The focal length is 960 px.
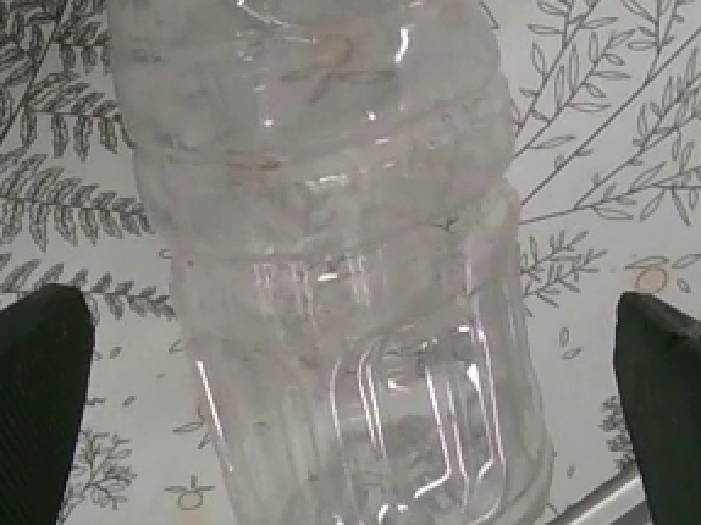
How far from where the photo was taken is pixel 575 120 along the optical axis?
0.677ft

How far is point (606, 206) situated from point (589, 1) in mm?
48

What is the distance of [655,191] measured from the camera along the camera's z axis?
0.715ft

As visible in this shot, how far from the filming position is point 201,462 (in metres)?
0.233

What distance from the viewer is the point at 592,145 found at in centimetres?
21.0

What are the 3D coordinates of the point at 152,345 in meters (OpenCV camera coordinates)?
(-0.044, 0.018, 0.216)

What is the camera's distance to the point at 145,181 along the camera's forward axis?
193 millimetres

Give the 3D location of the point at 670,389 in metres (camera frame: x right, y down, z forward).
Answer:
(0.041, 0.016, 0.124)

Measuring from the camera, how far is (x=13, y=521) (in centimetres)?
11.9

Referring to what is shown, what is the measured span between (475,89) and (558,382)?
0.268ft

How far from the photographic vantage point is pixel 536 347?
23.3 cm

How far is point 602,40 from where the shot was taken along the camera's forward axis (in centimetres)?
19.9

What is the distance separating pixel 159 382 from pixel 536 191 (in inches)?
3.76

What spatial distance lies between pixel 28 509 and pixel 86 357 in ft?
0.105
